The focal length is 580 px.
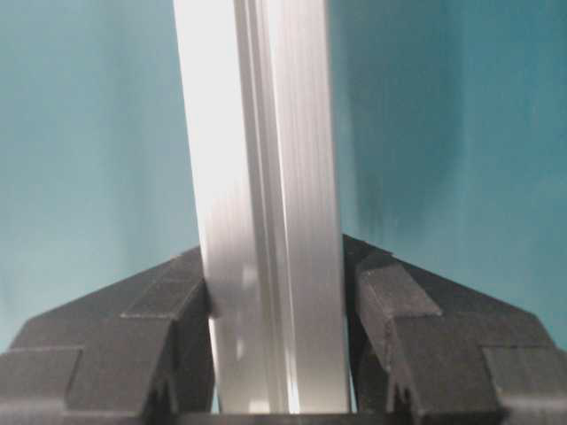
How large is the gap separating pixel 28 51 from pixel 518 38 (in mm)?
234

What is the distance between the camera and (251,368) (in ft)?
0.39

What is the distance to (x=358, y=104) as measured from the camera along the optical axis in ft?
0.93

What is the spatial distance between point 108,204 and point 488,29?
208 millimetres

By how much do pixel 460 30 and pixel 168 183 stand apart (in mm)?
161

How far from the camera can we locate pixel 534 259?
0.30 metres

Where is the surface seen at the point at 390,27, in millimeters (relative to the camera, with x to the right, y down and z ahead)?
(52, -91, 270)

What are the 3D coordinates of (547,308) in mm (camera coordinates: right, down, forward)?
(146, 48, 313)

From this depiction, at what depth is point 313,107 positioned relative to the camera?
110 millimetres

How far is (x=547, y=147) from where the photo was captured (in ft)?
0.93

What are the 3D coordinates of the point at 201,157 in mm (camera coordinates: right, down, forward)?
(-15, -12, 112)

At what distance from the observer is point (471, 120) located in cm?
28.2

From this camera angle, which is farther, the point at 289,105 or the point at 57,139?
the point at 57,139

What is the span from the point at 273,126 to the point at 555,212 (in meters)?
0.23

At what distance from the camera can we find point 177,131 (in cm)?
29.1

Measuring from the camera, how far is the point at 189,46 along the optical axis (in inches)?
4.27

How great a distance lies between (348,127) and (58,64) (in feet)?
0.48

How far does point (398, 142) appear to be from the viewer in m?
0.29

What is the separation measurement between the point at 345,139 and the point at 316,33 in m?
0.18

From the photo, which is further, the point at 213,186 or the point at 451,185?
the point at 451,185

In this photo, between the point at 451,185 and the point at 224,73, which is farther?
the point at 451,185
